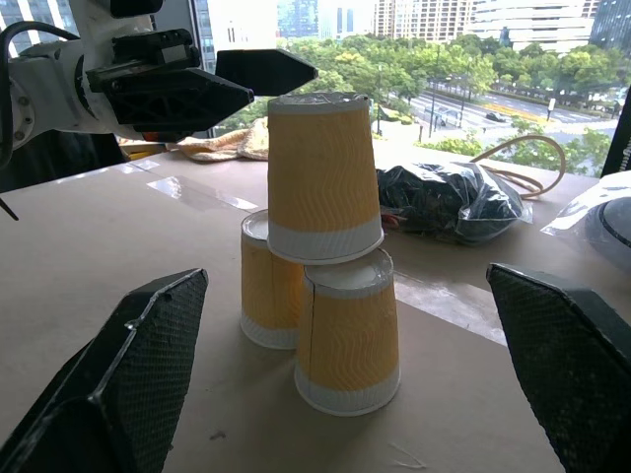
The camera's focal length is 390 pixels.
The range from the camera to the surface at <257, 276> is 267 millimetres.
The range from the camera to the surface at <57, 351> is 299 millimetres.
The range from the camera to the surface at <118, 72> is 210 millimetres.
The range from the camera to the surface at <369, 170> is 200 millimetres.
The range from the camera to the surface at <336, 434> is 221 millimetres.
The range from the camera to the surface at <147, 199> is 561 millimetres.
